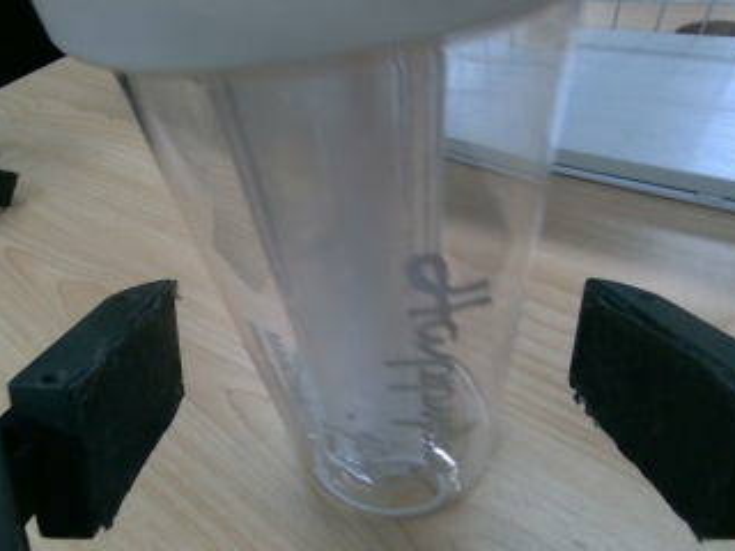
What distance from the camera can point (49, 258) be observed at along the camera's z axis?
0.275 m

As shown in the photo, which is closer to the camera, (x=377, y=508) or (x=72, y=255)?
(x=377, y=508)

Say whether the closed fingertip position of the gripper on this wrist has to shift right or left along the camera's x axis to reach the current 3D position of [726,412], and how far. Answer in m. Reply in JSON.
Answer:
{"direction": "right", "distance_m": 0.044}

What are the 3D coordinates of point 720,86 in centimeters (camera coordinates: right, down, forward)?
(19.1, -10.3, 28.2)

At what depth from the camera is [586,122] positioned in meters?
0.273

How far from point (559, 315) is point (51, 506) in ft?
0.608

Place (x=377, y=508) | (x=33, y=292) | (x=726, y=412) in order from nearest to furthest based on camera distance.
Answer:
(x=726, y=412), (x=377, y=508), (x=33, y=292)

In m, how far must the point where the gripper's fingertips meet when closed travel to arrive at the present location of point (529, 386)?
0.098

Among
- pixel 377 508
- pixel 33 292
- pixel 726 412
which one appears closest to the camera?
pixel 726 412

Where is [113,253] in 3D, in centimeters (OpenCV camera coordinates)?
(-14.3, -1.2, 27.1)

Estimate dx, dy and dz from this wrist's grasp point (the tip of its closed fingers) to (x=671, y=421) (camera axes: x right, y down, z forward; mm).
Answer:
(43, 15, -37)

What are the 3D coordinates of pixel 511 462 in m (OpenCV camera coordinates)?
(0.047, 0.062, 0.167)

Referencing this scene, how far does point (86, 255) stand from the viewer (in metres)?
0.272

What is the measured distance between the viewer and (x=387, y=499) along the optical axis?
0.161 metres

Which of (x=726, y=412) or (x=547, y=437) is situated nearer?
(x=726, y=412)

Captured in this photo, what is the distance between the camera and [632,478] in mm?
160

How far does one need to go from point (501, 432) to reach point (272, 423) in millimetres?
83

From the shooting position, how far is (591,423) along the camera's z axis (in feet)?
0.568

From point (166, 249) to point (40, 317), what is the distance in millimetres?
71

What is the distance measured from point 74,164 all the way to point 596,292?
14.62 inches

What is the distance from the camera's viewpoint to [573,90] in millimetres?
298

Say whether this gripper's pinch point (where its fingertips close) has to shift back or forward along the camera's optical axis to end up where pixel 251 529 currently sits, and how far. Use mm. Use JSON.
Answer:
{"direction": "forward", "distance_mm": 48}

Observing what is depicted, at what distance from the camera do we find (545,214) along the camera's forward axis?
0.808ft

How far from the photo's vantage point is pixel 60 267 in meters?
0.269

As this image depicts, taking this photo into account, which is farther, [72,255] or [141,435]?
[72,255]

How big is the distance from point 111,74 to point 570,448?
1.622 feet

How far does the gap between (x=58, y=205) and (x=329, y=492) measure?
0.267m
